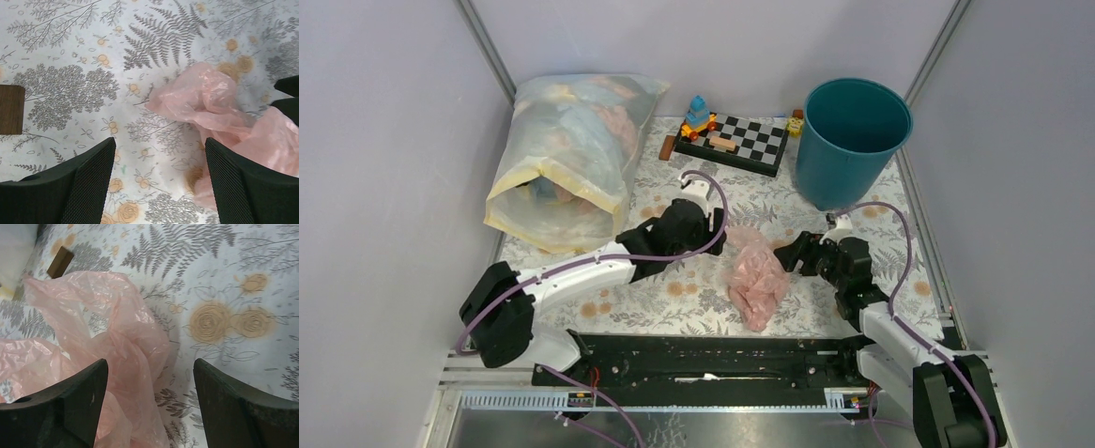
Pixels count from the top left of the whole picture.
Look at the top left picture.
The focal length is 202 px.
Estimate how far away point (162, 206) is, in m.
0.277
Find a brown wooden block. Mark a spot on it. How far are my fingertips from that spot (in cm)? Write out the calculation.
Where the fingertips would meet: pixel (161, 139), depth ≈ 14.9 cm
Brown wooden block: pixel (6, 108), depth ≈ 23.4 cm
Forward = object depth - fingertip depth = 23.4 - 14.9 = 8.5 cm
Right of the fingertips ≈ -18.3 cm
Down from the fingertips ≈ -2.5 cm
Distance = √(forward² + right² + down²) = √(8.5² + (-18.3)² + (-2.5)²) = 20.3 cm
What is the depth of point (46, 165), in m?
0.249
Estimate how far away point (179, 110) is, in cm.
24.8
